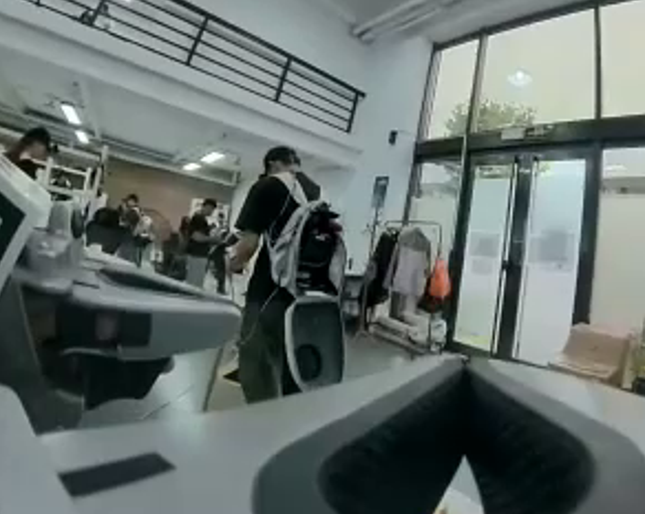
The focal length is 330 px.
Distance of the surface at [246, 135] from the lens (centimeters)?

roughly 469.1 cm

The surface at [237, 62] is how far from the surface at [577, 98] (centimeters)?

roughly 432.7 cm

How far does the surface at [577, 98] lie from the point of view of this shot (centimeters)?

roughly 248.0 cm

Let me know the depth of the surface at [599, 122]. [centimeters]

roughly 224.8 cm

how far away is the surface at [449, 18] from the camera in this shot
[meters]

roughly 3.734 m

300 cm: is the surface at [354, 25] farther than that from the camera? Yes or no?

yes

